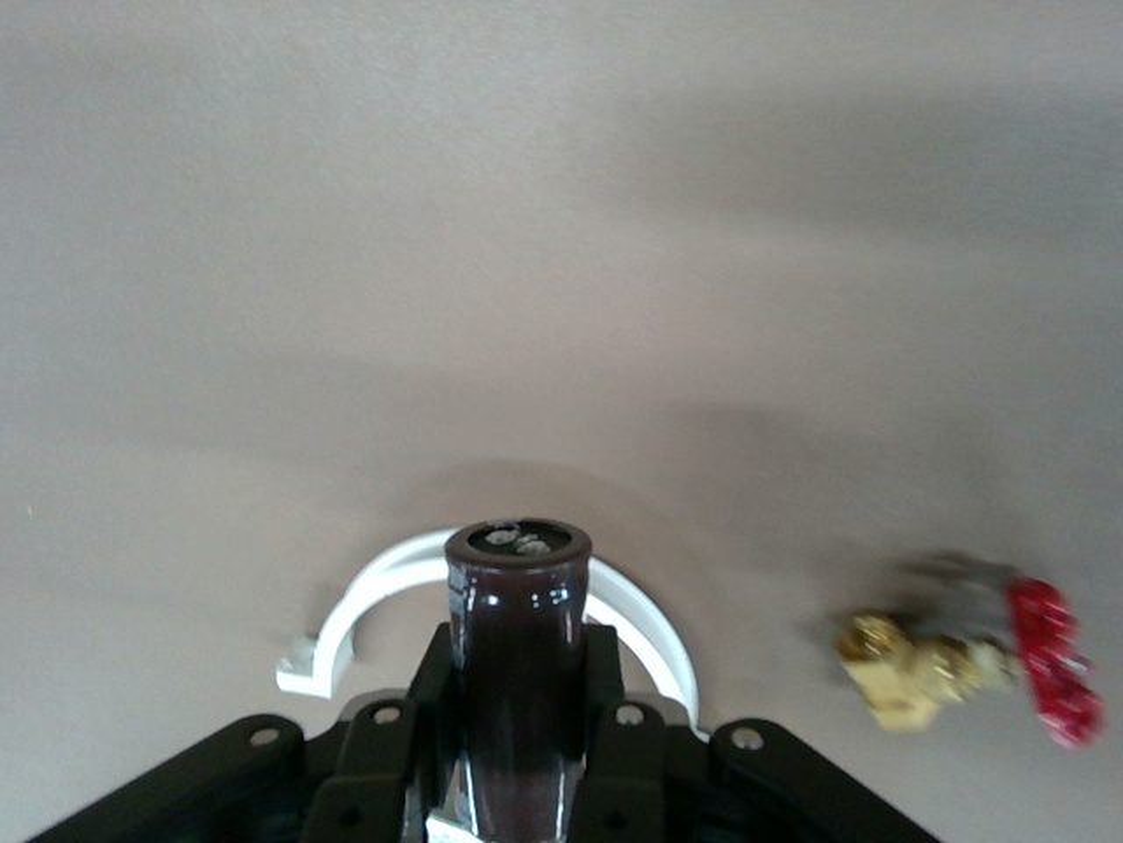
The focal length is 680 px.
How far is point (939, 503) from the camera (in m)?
0.234
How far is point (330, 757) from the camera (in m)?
0.113
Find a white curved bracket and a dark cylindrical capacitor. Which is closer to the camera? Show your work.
White curved bracket: pixel (618, 605), depth ≈ 25.5 cm
Dark cylindrical capacitor: pixel (516, 571), depth ≈ 12.4 cm
Comparison: 12.4 < 25.5
Closer: dark cylindrical capacitor
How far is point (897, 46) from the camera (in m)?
0.184
